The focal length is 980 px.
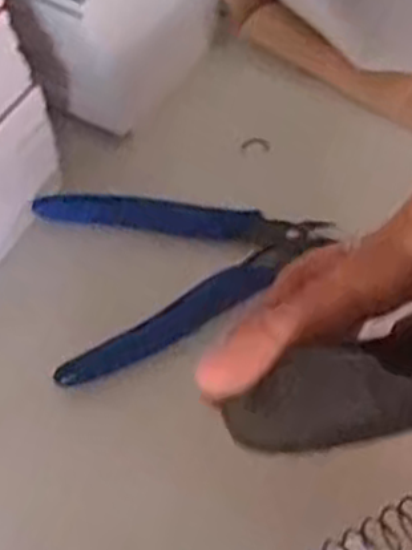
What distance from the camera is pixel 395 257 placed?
272mm

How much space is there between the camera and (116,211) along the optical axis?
1.360ft

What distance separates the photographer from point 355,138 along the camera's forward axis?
432 millimetres

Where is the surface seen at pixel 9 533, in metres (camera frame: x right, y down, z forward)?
(-0.072, 0.095, 0.354)

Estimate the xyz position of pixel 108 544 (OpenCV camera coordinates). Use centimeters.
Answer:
(-3.6, 9.9, 35.1)

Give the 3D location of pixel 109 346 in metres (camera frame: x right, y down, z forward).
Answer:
(-0.037, 0.028, 0.379)

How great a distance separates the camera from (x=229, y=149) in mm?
447

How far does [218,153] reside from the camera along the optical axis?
0.449 m

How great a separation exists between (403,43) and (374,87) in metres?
0.022

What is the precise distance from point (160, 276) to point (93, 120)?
3.29 inches

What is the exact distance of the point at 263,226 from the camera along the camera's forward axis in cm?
40.3

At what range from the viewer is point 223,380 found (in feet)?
0.885

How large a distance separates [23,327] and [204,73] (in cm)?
15.5

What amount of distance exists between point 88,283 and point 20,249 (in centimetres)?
3.2

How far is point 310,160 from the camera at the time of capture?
1.412 feet

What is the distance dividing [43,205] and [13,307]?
47 millimetres

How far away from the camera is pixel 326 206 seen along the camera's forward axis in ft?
1.354

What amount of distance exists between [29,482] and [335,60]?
0.226 m
